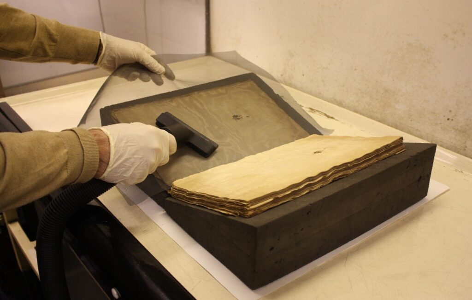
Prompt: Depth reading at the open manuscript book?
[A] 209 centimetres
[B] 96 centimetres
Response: [B]

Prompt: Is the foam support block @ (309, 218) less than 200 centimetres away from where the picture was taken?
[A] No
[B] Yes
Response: [B]

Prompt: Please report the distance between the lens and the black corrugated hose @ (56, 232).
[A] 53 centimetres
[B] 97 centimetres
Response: [B]

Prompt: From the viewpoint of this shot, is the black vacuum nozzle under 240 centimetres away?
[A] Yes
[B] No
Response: [A]

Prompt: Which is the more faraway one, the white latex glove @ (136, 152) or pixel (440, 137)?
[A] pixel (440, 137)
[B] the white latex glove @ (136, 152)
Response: [A]

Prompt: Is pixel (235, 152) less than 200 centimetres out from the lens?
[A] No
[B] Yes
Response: [B]

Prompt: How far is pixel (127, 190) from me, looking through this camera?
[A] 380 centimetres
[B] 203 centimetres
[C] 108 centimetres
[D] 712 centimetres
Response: [C]

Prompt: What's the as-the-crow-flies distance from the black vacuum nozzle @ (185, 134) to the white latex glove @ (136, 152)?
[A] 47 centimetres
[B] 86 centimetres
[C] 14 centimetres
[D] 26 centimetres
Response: [C]

